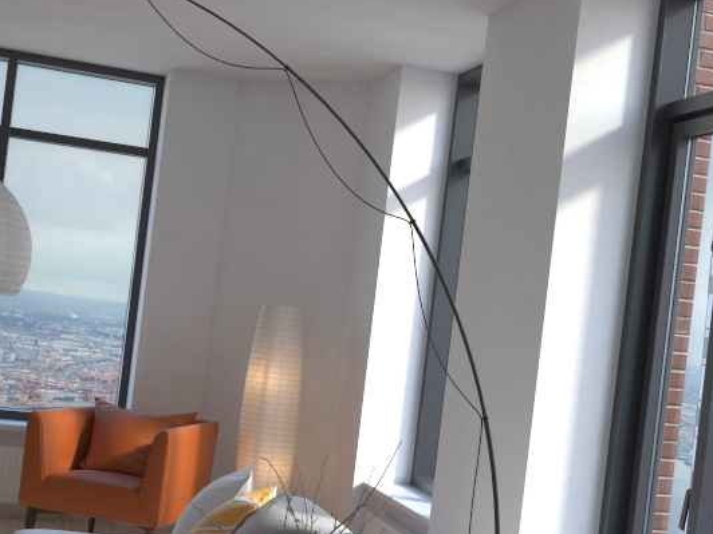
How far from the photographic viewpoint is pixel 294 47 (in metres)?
6.77

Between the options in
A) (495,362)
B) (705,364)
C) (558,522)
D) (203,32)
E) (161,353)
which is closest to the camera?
(705,364)

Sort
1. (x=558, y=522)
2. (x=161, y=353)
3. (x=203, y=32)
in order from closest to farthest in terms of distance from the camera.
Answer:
(x=558, y=522) < (x=203, y=32) < (x=161, y=353)

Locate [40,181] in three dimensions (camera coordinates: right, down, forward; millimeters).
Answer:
(-2102, -568, 8055)

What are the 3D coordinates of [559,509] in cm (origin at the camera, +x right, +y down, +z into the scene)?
(79, 95, 457)

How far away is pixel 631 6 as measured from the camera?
15.3 feet

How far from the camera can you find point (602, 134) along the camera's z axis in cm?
464

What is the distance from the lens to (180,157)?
7.84 metres

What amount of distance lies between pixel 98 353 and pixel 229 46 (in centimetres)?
244

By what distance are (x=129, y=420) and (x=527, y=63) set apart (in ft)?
11.0

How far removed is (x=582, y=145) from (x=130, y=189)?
4.33 m

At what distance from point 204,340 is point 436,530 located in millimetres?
2926

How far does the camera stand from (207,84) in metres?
7.89

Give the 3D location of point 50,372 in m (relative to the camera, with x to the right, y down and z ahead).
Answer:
(-2.05, 0.71, 8.06)

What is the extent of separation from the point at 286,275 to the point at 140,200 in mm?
1291

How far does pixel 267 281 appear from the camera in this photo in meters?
7.70

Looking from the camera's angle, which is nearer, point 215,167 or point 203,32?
point 203,32

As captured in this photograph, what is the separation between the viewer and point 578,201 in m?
4.61

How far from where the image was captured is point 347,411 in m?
7.03

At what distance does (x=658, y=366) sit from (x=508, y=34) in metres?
1.68

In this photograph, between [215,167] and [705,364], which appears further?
[215,167]

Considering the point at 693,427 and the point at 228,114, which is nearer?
the point at 693,427

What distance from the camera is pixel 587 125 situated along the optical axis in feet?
15.2
